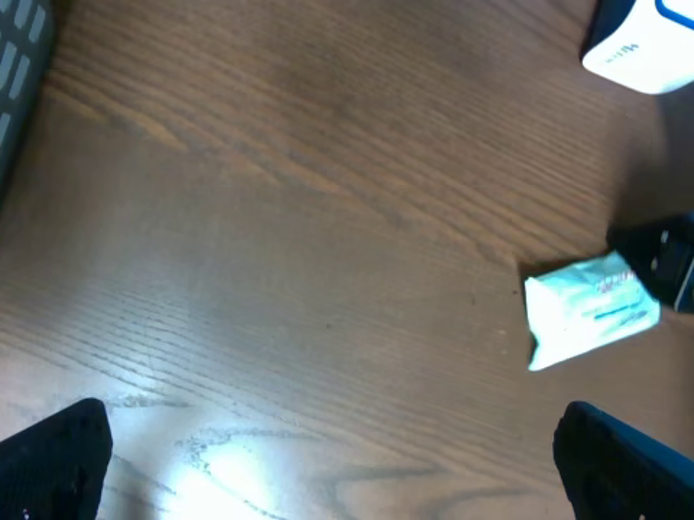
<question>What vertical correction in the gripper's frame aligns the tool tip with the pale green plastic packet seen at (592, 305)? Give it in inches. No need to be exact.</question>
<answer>down: 6</answer>
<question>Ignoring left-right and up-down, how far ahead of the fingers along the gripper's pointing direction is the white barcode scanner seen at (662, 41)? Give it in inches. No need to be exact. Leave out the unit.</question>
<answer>13</answer>
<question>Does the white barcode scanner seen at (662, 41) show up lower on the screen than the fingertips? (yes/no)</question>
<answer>No.</answer>
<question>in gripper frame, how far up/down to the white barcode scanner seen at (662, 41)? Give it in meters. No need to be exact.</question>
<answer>up: 0.07</answer>
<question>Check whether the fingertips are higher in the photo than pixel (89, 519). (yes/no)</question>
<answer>Yes.</answer>
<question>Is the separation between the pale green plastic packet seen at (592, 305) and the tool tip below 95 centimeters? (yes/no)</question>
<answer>Yes.</answer>
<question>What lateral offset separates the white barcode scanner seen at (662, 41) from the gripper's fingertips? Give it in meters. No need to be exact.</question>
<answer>right: 0.25</answer>
